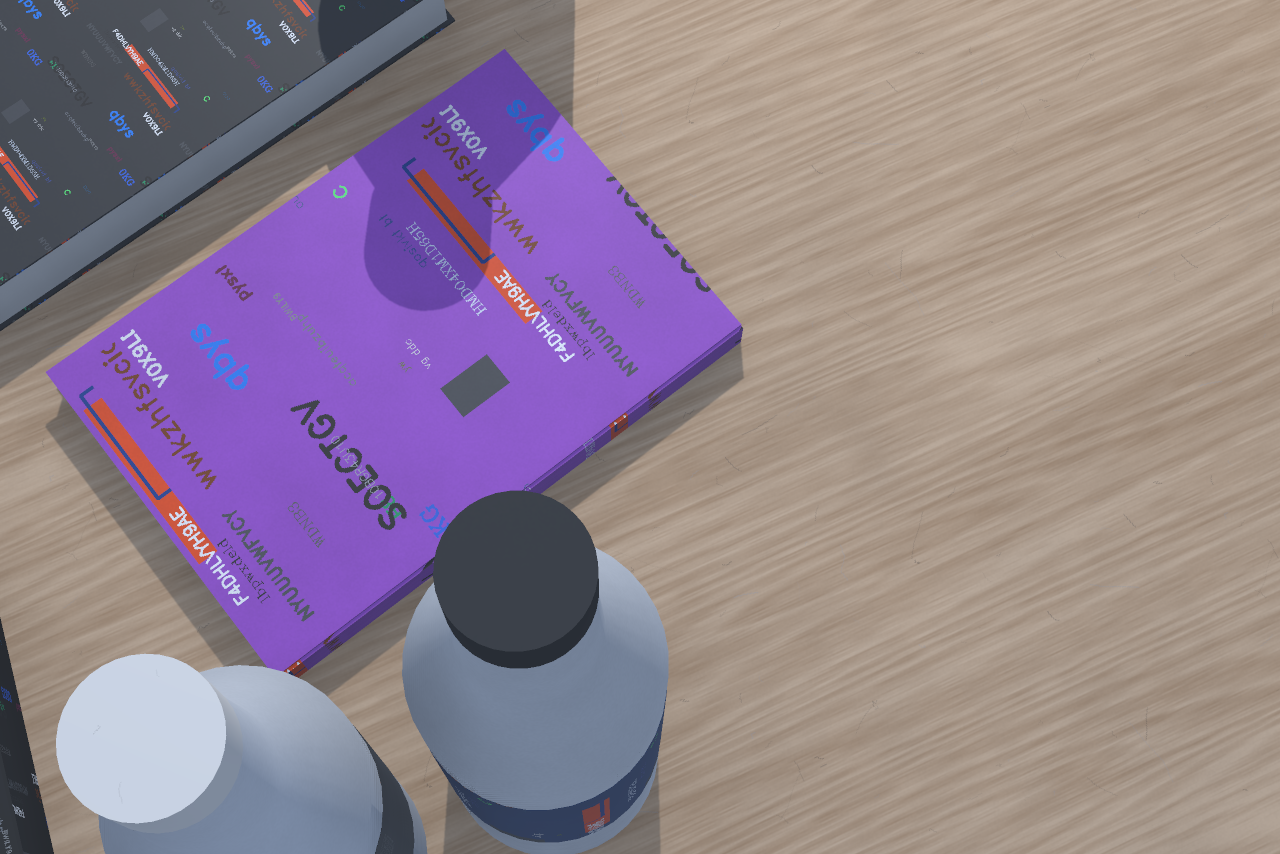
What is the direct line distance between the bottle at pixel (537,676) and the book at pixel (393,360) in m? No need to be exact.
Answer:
0.23
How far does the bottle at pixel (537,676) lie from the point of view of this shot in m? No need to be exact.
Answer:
0.40
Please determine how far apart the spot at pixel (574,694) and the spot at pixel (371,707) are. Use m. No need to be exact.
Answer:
0.19
